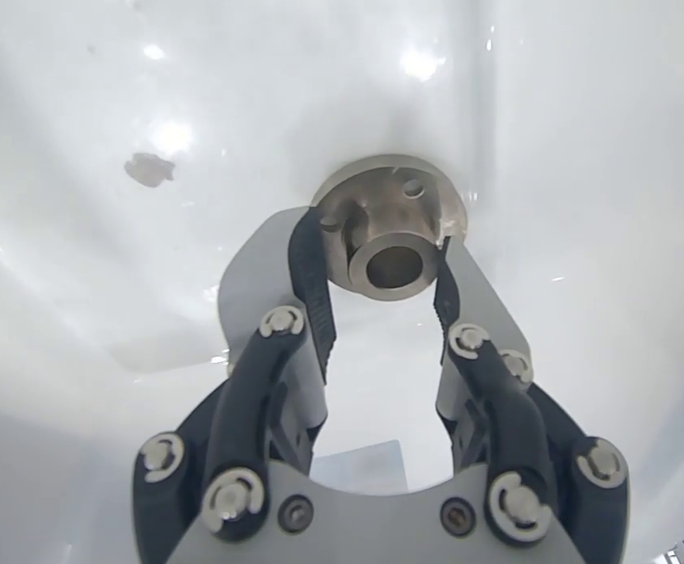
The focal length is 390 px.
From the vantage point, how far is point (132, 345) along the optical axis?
0.165m

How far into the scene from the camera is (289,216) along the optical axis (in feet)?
0.399

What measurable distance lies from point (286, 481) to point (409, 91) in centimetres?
9.8

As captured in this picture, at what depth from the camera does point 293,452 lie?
3.42 inches

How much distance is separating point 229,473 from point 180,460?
0.55 inches

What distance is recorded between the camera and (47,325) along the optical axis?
0.153m

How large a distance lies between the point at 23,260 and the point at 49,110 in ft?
0.195

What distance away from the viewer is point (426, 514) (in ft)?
0.203

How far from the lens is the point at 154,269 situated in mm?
140

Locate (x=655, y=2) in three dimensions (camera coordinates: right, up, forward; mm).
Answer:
(85, 75, 90)

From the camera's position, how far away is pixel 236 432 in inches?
2.92

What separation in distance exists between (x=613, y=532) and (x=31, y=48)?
158 mm

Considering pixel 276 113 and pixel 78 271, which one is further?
pixel 78 271

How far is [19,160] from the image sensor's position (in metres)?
0.107

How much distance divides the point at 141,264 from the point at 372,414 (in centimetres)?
15.1

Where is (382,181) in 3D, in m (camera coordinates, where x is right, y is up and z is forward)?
(0.013, 0.031, 0.119)

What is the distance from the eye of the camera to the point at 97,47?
90mm

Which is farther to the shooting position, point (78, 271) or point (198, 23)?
point (78, 271)

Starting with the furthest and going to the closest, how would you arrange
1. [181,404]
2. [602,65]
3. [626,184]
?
[181,404], [626,184], [602,65]

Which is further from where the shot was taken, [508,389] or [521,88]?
[521,88]

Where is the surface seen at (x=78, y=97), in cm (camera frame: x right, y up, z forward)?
(-7.0, 4.8, 9.7)

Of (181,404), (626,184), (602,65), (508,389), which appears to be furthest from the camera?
(181,404)

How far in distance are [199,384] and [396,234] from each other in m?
0.127
